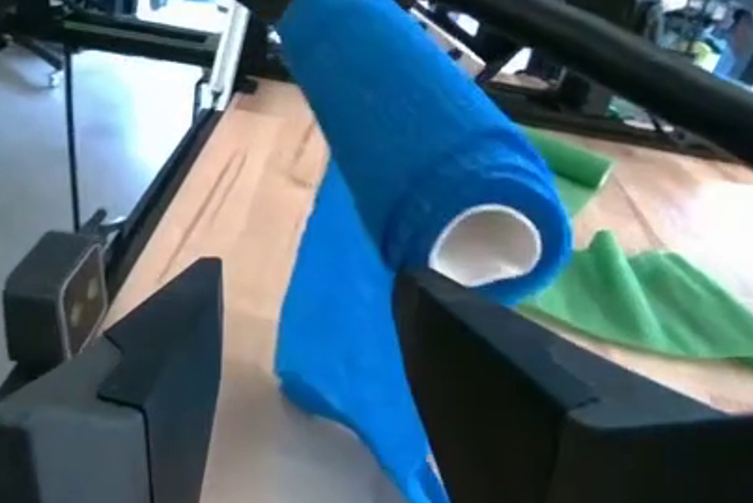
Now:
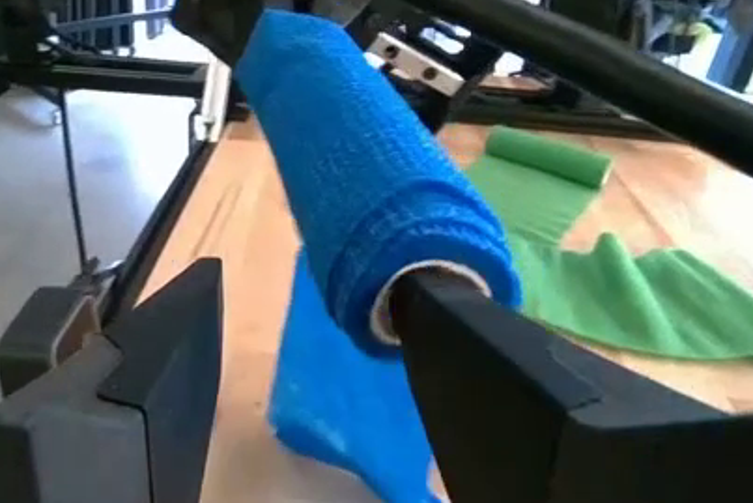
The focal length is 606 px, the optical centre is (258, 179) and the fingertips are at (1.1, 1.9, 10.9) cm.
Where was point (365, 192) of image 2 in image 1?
[434, 136]
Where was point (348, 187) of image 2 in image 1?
[415, 132]
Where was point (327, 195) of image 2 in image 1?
[390, 139]
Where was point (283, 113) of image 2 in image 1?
[333, 64]
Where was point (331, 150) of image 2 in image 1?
[391, 97]
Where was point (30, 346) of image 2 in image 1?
[38, 288]
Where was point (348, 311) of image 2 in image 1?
[407, 249]
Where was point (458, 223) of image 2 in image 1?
[525, 171]
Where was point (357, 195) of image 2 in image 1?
[425, 139]
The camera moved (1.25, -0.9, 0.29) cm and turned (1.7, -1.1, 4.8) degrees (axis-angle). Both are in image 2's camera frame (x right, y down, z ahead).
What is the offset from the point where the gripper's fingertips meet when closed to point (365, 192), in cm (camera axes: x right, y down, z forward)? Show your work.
In image 1: (434, 136)
Lens distortion: small
Without the rotation = (434, 136) rotated by (-1.7, 1.1, -4.8) degrees = (443, 139)
Disparity in x = 443 - 365 = 78 px
Pixels from centre = 443 - 258 = 185 px
Depth = (focal length · move right - pixels from centre · move ahead) / disparity = (606 · 1.25 - 185 · 0.29) / 78 = (757.5 - 53.65) / 78 = 703.85 / 78 = 9.0 cm
Right of the camera = (x - centre x) · depth / focal length = (365 - 258) · 9.0 / 606 = 1.6 cm
Down from the camera = (y - centre y) · depth / focal length = (192 - 179) · 9.0 / 606 = 0.2 cm
Offset = (right, down, depth) - fingertips = (1.6, 0.2, 9.0) - (1.1, 1.9, 10.9) = (0.5, -1.7, -1.9) cm
Would closing now pinch that exact spot? no
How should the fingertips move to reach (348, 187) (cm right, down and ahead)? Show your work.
In image 1: (415, 132)
Lens distortion: small
Without the rotation = (415, 132) rotated by (-1.7, 1.1, -4.8) degrees = (423, 136)
Disparity in x = 423 - 348 = 75 px
Pixels from centre = 423 - 258 = 165 px
Depth = (focal length · move right - pixels from centre · move ahead) / disparity = (606 · 1.25 - 165 · 0.29) / 75 = (757.5 - 47.85) / 75 = 709.65 / 75 = 9.5 cm
Right of the camera = (x - centre x) · depth / focal length = (348 - 258) · 9.5 / 606 = 1.4 cm
Down from the camera = (y - centre y) · depth / focal length = (187 - 179) · 9.5 / 606 = 0.1 cm
Offset = (right, down, depth) - fingertips = (1.4, 0.1, 9.5) - (1.1, 1.9, 10.9) = (0.3, -1.8, -1.4) cm
Would closing now pinch that exact spot? no
